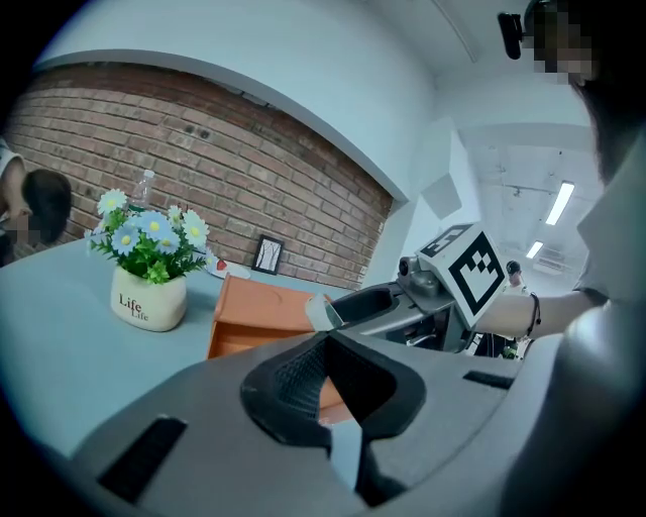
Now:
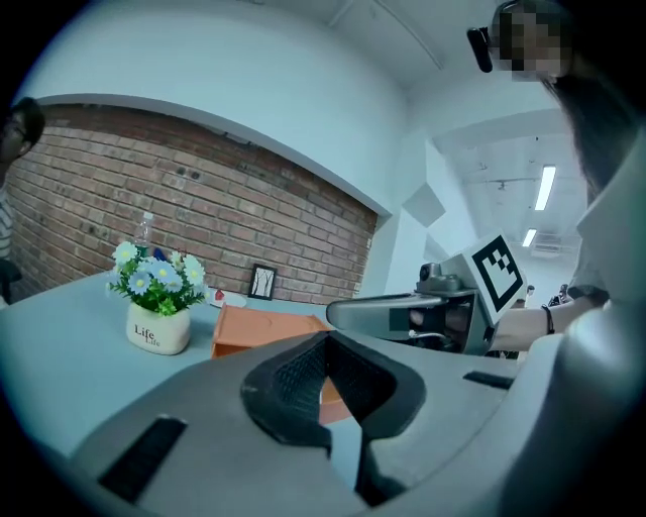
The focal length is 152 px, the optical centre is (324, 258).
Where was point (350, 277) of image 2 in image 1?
[358, 259]
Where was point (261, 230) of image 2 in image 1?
[272, 199]
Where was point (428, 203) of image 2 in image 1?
[446, 195]
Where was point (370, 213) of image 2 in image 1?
[386, 196]
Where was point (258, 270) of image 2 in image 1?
[265, 241]
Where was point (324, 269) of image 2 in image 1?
[333, 248]
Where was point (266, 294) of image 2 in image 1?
[271, 268]
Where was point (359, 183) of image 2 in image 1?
[381, 162]
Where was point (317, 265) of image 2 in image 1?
[326, 243]
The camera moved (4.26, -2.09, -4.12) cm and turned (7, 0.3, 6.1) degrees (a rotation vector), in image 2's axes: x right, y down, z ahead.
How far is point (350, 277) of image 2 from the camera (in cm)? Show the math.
Match in image 1: (358, 259)
Lens distortion: small
With the camera's turn undone = (358, 259) rotated by (-7, -0.3, -6.1) degrees = (358, 274)
Disparity in x = 358 - 350 = 8 px, too small to triangulate
Depth ≈ 97.1 cm
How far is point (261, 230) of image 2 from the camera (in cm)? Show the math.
Match in image 1: (272, 199)
Lens distortion: small
With the camera's turn undone = (272, 199) rotated by (-7, -0.3, -6.1) degrees = (268, 225)
Disparity in x = 268 - 261 = 7 px, too small to triangulate
Depth ≈ 67.0 cm
